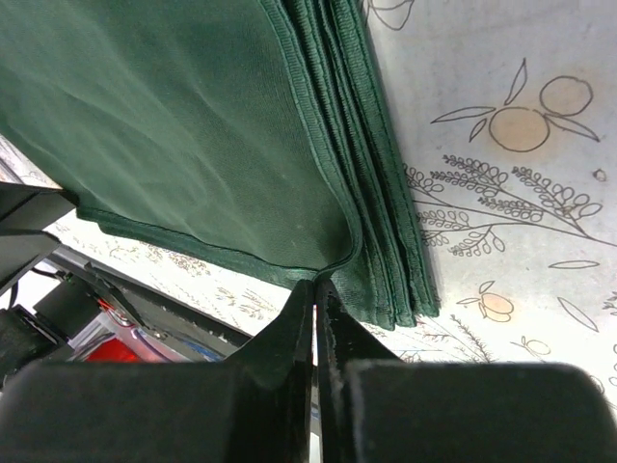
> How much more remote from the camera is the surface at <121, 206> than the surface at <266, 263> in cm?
Around 6 centimeters
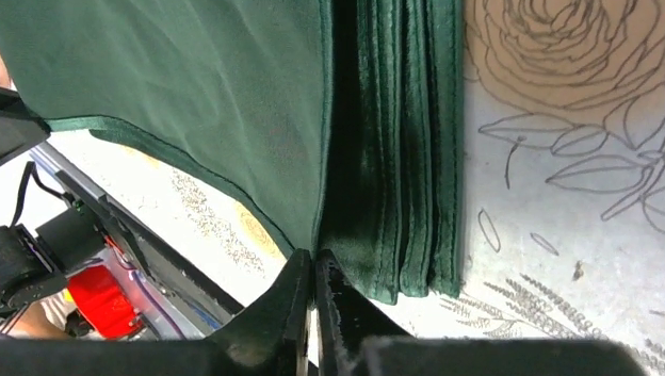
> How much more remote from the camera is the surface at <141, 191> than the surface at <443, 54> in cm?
Around 25 centimeters
